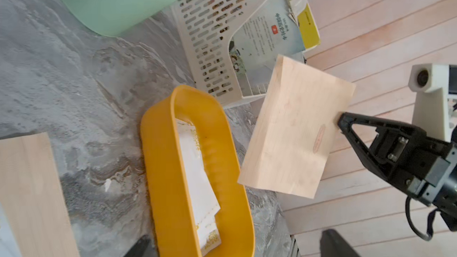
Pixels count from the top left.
Q: How far in the gripper's pointing direction does the mustard-yellow storage box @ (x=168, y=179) lie beyond the fingertips? Answer in cm. Answer in JSON.
A: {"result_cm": 14.1}
Q: What's the lateral misalignment of the mustard-yellow storage box relative to the jaws? Answer in cm. Answer in JSON. Positive means right.
A: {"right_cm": -7.9}
